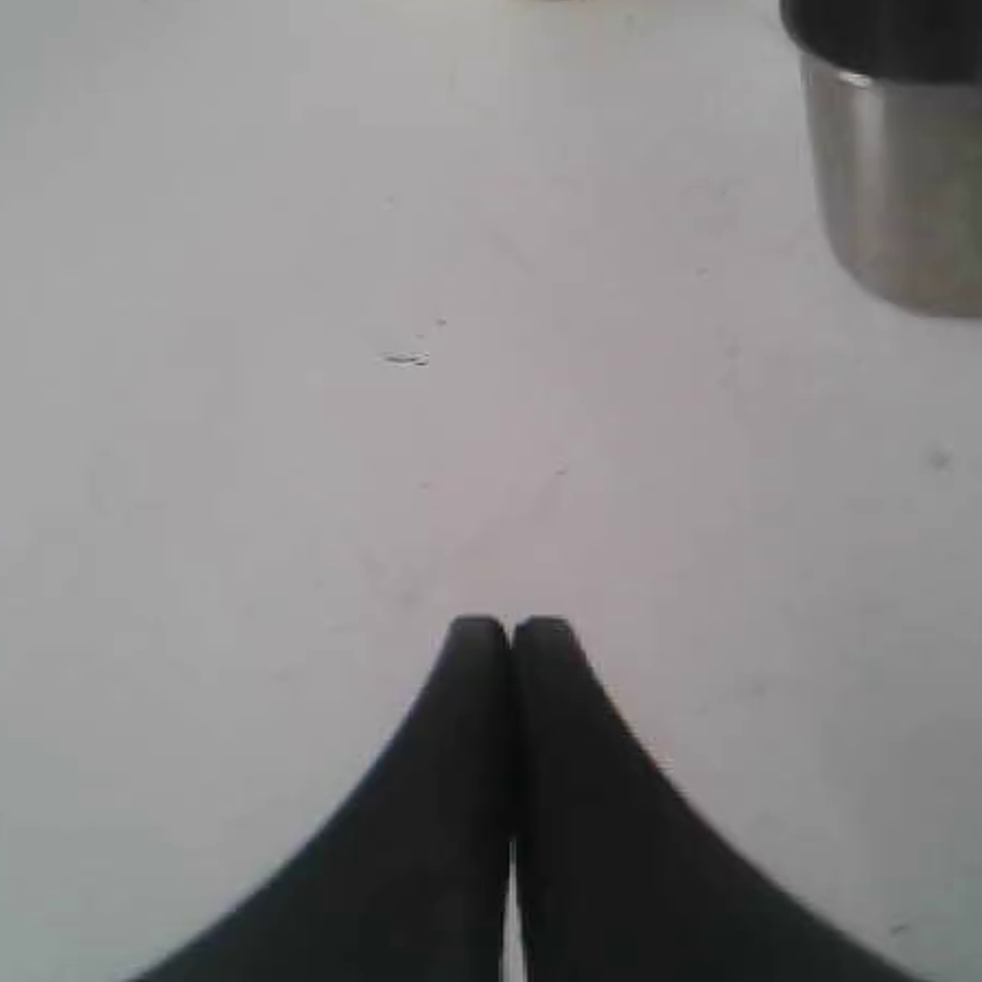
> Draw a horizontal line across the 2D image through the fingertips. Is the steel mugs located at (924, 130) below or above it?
above
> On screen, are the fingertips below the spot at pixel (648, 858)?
no
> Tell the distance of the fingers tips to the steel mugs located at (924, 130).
approx. 156 millimetres
